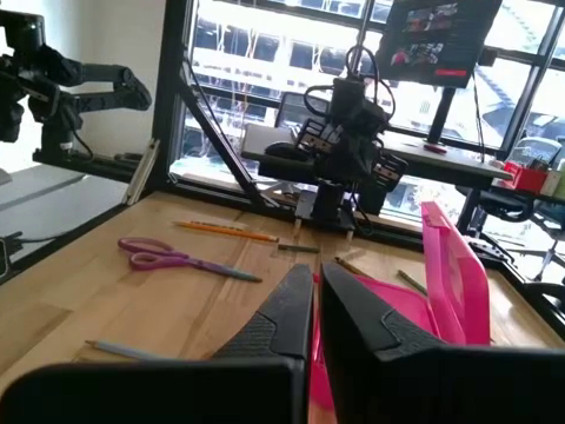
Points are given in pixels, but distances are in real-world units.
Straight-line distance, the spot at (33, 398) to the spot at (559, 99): 4.04 m.
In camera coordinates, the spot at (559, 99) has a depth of 3.21 m.
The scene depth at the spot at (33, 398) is 0.04 m.
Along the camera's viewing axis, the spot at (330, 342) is 0.08 m out.
